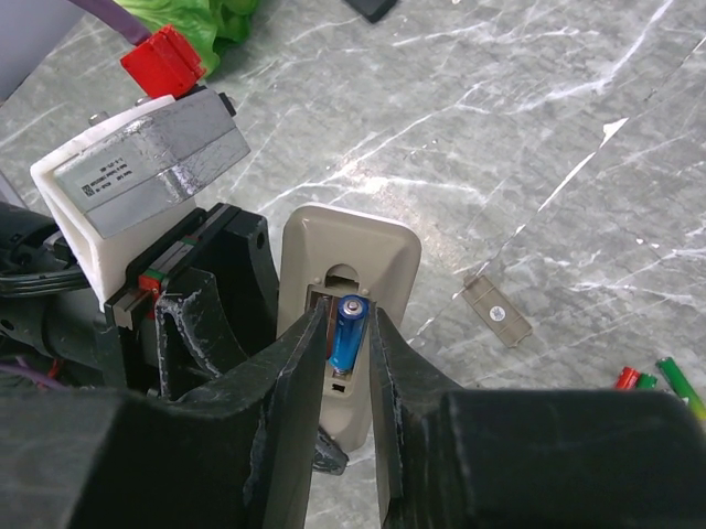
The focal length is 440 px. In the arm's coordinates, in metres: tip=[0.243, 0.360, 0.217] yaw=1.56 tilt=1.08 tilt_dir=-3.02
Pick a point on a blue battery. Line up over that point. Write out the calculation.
Blue battery: at (354, 305)
Spot straight below the gripper: (347, 316)
Error right in the picture ≈ 0.003 m
Error up in the picture ≈ 0.004 m
Picture right, in the arm's axes = (cos(yaw), sin(yaw)) = (cos(1.56), sin(1.56)) = (0.011, 1.000)
Picture up, in the arm's axes = (-sin(yaw), cos(yaw)) = (-1.000, 0.011)
Move = error right × picture right + error up × picture up = 0.003 × (0.011, 1.000) + 0.004 × (-1.000, 0.011) = (-0.004, 0.003) m
Goal = tip + move = (0.243, 0.360) + (-0.004, 0.003) = (0.239, 0.363) m
Distance to move = √((-0.004)² + 0.003²) = 0.005 m
Lined up to begin with (within 0.02 m)? 0.005 < 0.02, so yes
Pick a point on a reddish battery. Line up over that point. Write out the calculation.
Reddish battery: at (629, 377)
Spot straight below the gripper: (347, 316)
Error right in the picture ≈ 0.146 m
Error up in the picture ≈ -0.030 m
Picture right, in the arm's axes = (cos(yaw), sin(yaw)) = (cos(1.56), sin(1.56)) = (0.011, 1.000)
Picture up, in the arm's axes = (-sin(yaw), cos(yaw)) = (-1.000, 0.011)
Move = error right × picture right + error up × picture up = 0.146 × (0.011, 1.000) + (-0.030) × (-1.000, 0.011) = (0.032, 0.146) m
Goal = tip + move = (0.243, 0.360) + (0.032, 0.146) = (0.275, 0.506) m
Distance to move = √(0.032² + 0.146²) = 0.149 m
Lined up to begin with (within 0.02 m)? 0.149 ≥ 0.02, so no
